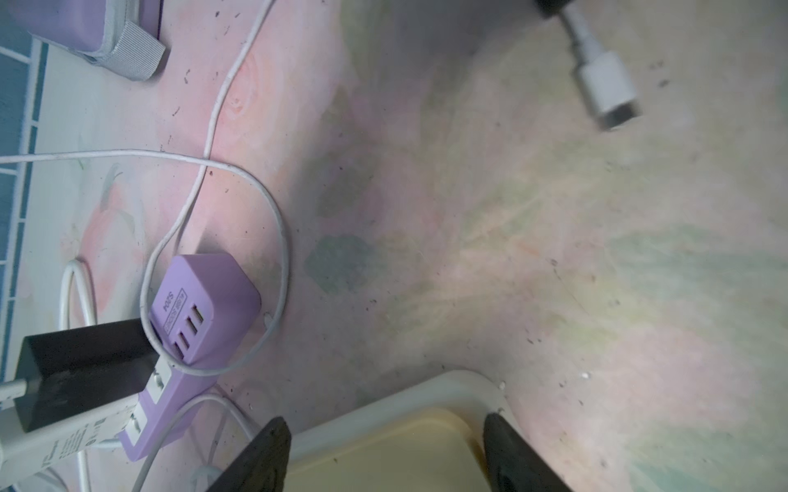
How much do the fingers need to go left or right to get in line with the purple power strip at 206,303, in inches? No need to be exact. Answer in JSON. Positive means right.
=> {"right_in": -4}
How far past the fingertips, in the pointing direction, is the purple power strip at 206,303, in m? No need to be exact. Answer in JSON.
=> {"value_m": 0.07}
